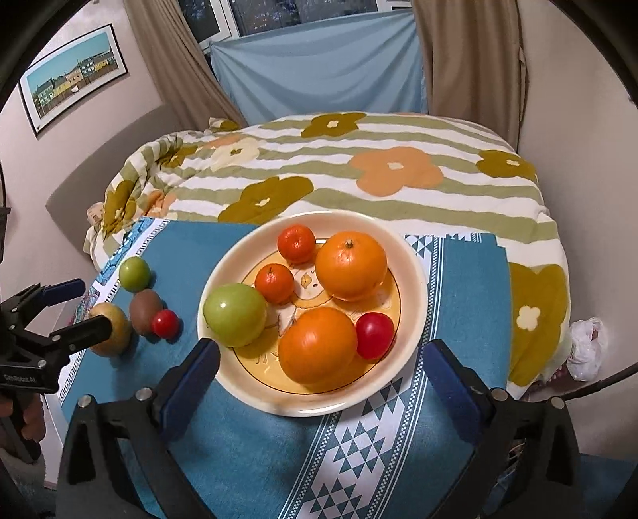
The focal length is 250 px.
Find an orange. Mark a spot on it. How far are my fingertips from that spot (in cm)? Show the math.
Where the fingertips would meet: pixel (321, 340), depth ≈ 12.9 cm
Orange: pixel (351, 264), depth ≈ 18.3 cm
Forward = object depth − fingertip depth = 18.3 − 12.9 = 5.4 cm
Right of the fingertips ≈ 2.3 cm
Down from the fingertips ≈ -4.3 cm
Distance = √(forward² + right² + down²) = √(5.4² + 2.3² + (-4.3)²) = 7.3 cm
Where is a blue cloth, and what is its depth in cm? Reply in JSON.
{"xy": [362, 67], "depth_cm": 97.2}
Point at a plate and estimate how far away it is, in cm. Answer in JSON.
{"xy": [251, 373], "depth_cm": 18.7}
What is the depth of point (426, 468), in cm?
11.9
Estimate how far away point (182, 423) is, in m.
0.063
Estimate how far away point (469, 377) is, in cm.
7.2
